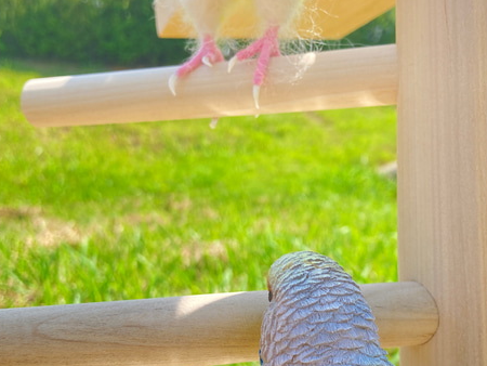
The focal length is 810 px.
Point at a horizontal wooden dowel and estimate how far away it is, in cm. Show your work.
Position in the image: (216, 91)
Endpoints: (22, 107), (395, 75)
Size in the image = √((395 − 22)² + (107 − 75)²) = 374 px
True size ≈ 12.0 cm
Distance from the camera = focal length × true size / size in the image = 810 × 12.0 / 374 = 26.0 cm
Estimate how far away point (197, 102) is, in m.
0.26
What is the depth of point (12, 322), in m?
0.19
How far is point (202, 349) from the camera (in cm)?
19.9
